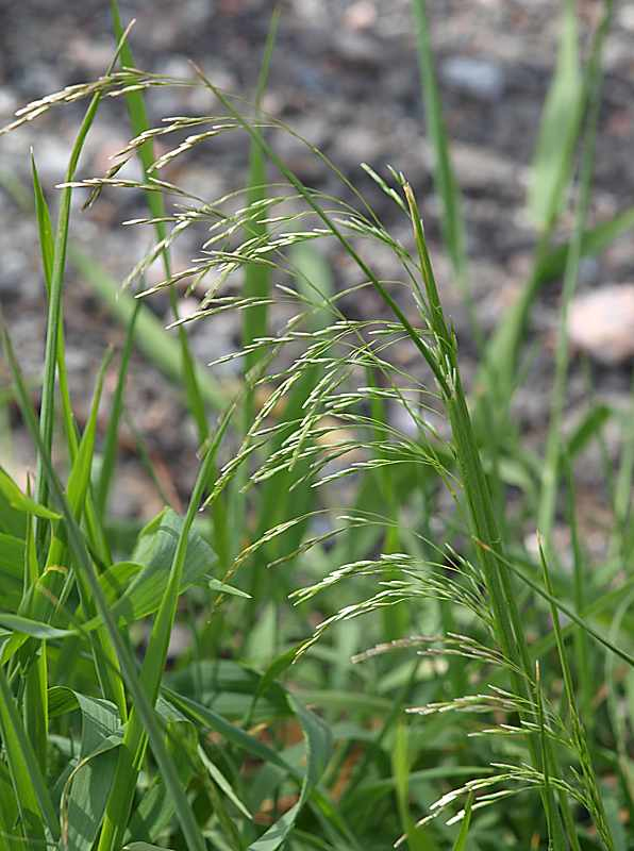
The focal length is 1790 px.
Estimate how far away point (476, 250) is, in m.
0.812
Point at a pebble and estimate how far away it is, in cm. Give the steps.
Location: (473, 77)
Endpoints: (440, 66), (503, 87)
Size in the image = sqrt((503 - 440)**2 + (87 - 66)**2) = 66 px
Real size ~ 3.3 cm
Depth = focal length * real size / size in the image = 1790 * 3.3 / 66 = 89.5 cm
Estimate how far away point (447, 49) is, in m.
0.907
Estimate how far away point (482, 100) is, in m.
0.883
